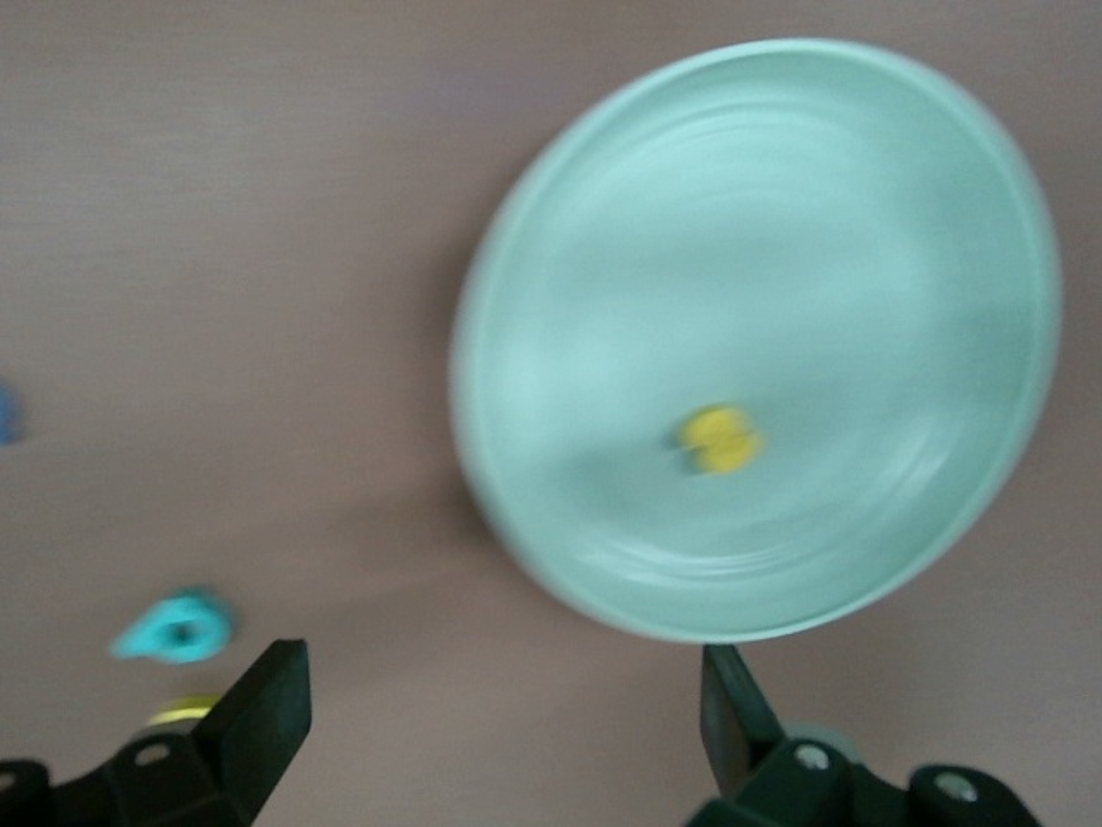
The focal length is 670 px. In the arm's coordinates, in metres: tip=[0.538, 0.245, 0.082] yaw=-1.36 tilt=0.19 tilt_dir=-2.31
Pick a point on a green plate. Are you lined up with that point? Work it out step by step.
Green plate: at (755, 352)
Where the gripper would land: (498, 516)
Gap right in the image ~ 0.093 m
Gap up in the image ~ 0.060 m
Image right, in the arm's axes = (cos(yaw), sin(yaw)) = (cos(-1.36), sin(-1.36)) = (0.209, -0.978)
Image up, in the arm's axes = (-sin(yaw), cos(yaw)) = (0.978, 0.209)
Move = gap right * image right + gap up * image up = 0.093 * (0.209, -0.978) + 0.060 * (0.978, 0.209) = (0.078, -0.078) m
New position = tip + move = (0.538, 0.245) + (0.078, -0.078) = (0.616, 0.167) m
Distance to move = sqrt(0.078**2 + (-0.078)**2) = 0.110 m
Lined up (within 0.02 m)? 0.110 >= 0.02, so no
